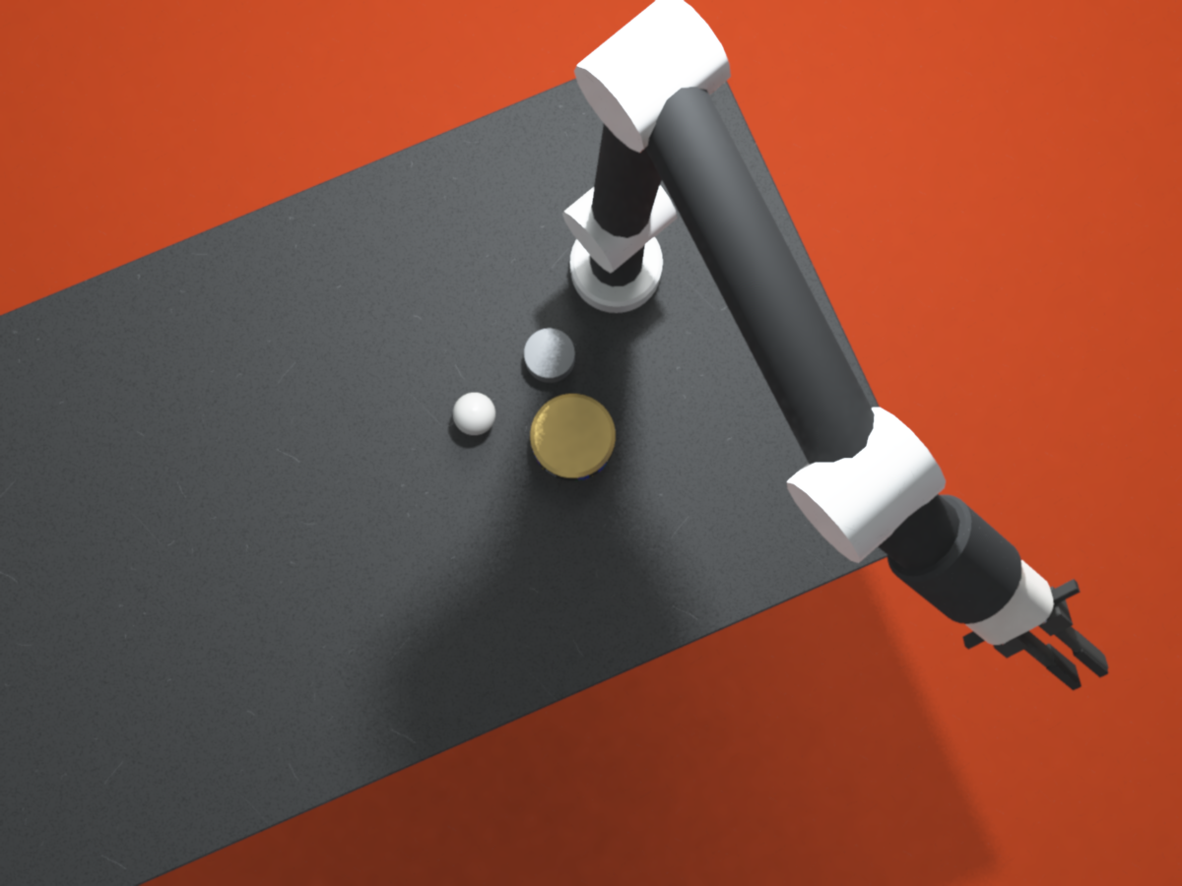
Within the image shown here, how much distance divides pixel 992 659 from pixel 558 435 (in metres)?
1.095

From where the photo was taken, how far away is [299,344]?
1583 mm

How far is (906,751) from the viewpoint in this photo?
233.1cm

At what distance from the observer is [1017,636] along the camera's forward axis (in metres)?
1.110

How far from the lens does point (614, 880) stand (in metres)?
2.302

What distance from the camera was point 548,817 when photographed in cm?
231.6

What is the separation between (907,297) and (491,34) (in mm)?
794

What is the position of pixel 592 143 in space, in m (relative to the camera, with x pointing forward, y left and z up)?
(1.615, -0.002, 0.315)

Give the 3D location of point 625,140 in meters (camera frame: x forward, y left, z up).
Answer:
(1.045, -0.024, 0.206)

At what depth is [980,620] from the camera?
1.077 metres

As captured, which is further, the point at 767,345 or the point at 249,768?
the point at 249,768

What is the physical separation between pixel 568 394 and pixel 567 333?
0.076 m

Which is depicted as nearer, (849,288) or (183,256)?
(183,256)

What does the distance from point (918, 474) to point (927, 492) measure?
0.018 m

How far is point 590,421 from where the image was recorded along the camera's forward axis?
60.47 inches

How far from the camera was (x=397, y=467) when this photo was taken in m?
1.564

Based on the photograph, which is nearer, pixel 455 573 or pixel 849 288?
pixel 455 573
